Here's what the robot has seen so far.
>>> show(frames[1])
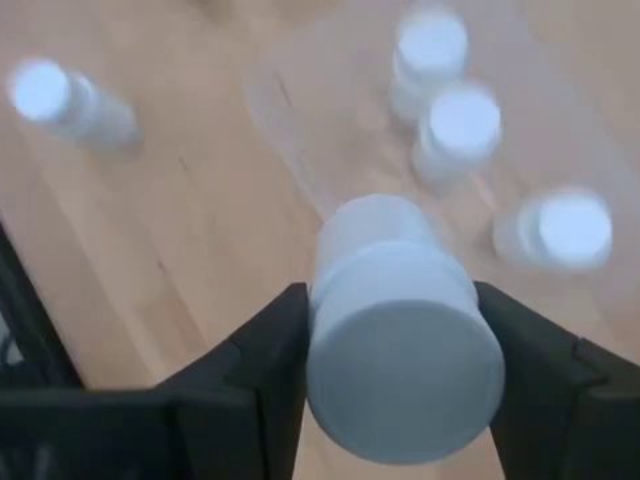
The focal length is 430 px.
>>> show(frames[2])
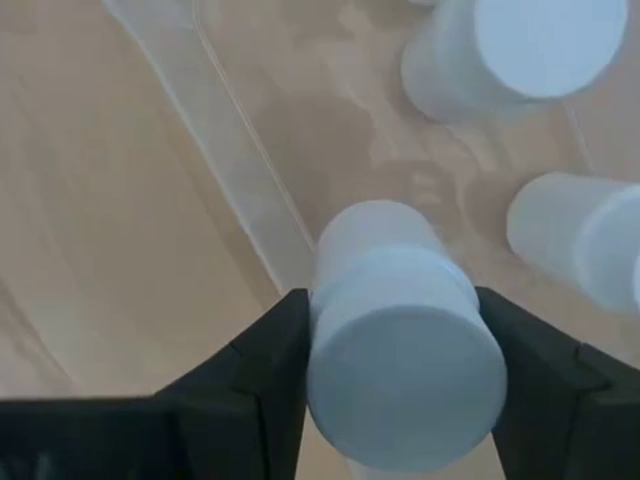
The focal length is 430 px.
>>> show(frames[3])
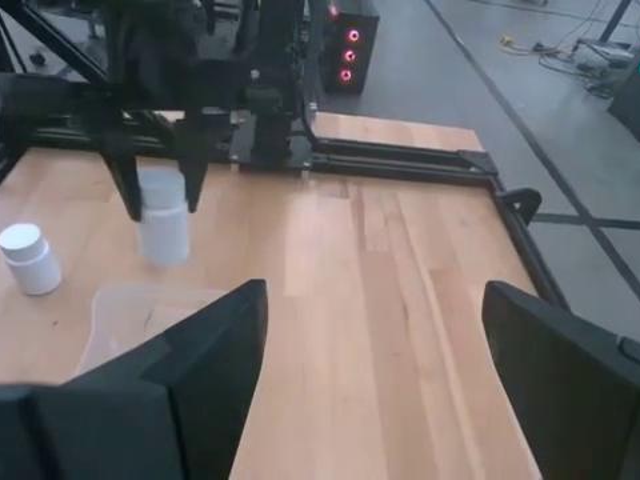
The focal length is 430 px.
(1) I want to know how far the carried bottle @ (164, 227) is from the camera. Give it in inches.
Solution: 13
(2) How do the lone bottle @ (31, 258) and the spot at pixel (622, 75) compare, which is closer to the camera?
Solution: lone bottle @ (31, 258)
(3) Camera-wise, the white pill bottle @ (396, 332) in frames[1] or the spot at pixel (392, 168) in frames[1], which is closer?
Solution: white pill bottle @ (396, 332) in frames[1]
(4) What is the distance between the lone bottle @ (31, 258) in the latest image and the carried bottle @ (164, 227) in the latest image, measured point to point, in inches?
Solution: 8
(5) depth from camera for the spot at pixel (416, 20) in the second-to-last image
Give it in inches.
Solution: 6
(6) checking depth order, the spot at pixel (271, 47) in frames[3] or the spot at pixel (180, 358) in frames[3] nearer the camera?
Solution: spot at pixel (180, 358) in frames[3]
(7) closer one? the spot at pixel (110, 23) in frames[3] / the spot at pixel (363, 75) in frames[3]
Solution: spot at pixel (110, 23) in frames[3]
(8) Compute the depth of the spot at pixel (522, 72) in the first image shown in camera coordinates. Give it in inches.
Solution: 11
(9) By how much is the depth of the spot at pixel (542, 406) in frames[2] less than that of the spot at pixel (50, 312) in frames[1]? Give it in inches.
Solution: 10
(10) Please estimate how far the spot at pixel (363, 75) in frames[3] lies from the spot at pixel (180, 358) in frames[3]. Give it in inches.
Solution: 111
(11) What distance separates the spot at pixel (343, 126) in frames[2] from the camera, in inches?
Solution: 7
